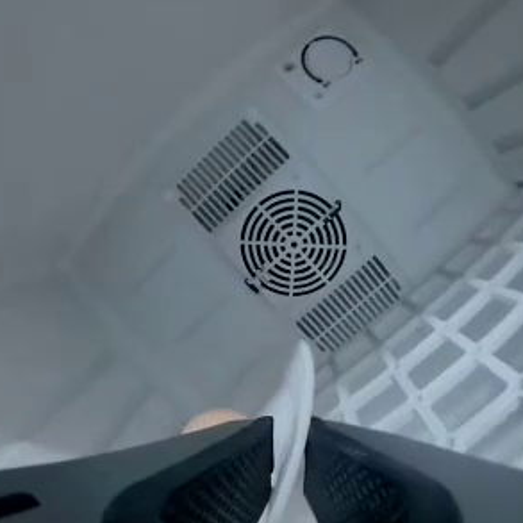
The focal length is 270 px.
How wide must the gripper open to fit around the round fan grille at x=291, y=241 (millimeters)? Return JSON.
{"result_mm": 83}
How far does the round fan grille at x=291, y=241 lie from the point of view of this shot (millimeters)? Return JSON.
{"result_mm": 204}
